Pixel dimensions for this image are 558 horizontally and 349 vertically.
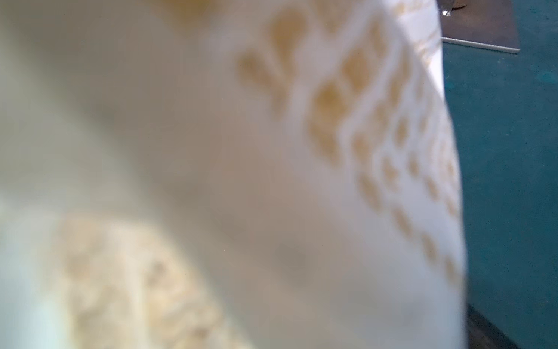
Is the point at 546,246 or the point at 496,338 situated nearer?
the point at 496,338

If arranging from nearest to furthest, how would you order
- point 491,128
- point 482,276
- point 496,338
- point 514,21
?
point 496,338 → point 482,276 → point 491,128 → point 514,21

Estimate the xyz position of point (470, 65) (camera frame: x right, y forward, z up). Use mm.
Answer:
(186, 222, 98)

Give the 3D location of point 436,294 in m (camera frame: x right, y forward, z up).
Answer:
(0.066, 0.099, -0.047)

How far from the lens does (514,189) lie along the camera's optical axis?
15.2 centimetres

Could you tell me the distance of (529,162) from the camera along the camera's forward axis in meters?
0.16

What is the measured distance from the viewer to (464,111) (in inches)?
7.59

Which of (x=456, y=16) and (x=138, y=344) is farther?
(x=456, y=16)

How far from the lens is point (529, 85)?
7.88 inches

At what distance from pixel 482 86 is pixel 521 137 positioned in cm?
5.9

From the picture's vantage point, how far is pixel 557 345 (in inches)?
4.26

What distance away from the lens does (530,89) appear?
7.79 inches

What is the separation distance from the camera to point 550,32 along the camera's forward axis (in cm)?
23.8

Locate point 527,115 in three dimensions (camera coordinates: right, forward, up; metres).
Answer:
(0.203, 0.183, 0.044)

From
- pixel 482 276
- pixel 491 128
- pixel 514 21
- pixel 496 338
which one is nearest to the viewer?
pixel 496 338

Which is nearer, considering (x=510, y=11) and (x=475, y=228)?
(x=475, y=228)

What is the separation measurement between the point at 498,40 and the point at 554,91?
0.08m

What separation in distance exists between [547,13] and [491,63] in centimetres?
13.6

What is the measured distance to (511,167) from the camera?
0.16 m

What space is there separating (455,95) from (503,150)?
60mm

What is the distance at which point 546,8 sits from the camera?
0.865 feet

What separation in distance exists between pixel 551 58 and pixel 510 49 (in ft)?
0.12
